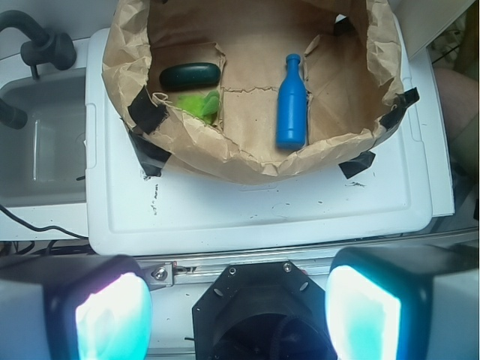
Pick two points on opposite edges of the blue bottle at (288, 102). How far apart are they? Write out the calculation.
Actual size ≈ 3.2 cm
Edge pixels: (277, 102), (307, 102)
Size in pixels = 307 - 277 = 30 px
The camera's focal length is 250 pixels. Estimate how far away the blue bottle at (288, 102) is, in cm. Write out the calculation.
Distance = focal length * actual size / size in pixels = 250 * 3.2 / 30 = 26.7 cm
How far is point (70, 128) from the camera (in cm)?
33.9
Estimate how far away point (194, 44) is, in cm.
29.9
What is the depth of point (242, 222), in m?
0.283
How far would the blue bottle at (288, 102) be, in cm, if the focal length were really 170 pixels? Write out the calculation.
Distance = focal length * actual size / size in pixels = 170 * 3.2 / 30 = 18.1 cm
